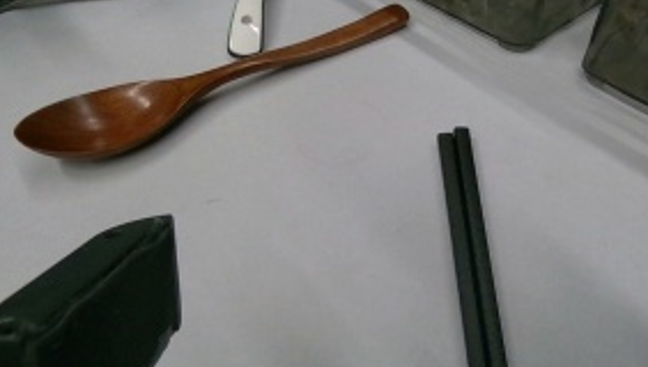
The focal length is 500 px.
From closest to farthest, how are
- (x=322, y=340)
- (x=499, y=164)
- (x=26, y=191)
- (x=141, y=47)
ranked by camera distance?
1. (x=322, y=340)
2. (x=499, y=164)
3. (x=26, y=191)
4. (x=141, y=47)

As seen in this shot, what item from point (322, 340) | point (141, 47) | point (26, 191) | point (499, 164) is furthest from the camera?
point (141, 47)

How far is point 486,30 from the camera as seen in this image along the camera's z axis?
9.41 inches

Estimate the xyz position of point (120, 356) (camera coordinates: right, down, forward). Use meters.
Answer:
(-0.028, 0.024, 0.071)

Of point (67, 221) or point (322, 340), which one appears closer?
point (322, 340)

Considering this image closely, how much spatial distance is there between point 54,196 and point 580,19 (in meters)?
0.255

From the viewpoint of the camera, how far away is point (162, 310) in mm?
81

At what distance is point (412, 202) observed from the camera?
7.12 inches

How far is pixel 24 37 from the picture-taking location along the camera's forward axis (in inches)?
11.64

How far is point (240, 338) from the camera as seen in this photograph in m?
0.155

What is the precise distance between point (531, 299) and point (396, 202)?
5.8 cm

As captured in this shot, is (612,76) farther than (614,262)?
Yes

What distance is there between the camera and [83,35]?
0.949ft

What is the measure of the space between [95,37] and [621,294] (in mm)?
283

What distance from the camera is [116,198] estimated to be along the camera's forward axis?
0.202 m

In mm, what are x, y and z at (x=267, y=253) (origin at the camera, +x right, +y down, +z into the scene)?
(-19, 24, 175)

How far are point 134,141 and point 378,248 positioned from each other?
0.109 metres

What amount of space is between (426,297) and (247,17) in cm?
17.5

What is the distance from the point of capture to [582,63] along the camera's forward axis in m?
0.211

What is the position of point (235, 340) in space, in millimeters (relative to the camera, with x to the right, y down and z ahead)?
(-27, 48, 155)

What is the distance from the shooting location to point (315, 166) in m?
0.200

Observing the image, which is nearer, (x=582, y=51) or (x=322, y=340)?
(x=322, y=340)

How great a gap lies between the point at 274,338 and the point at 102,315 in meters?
0.093
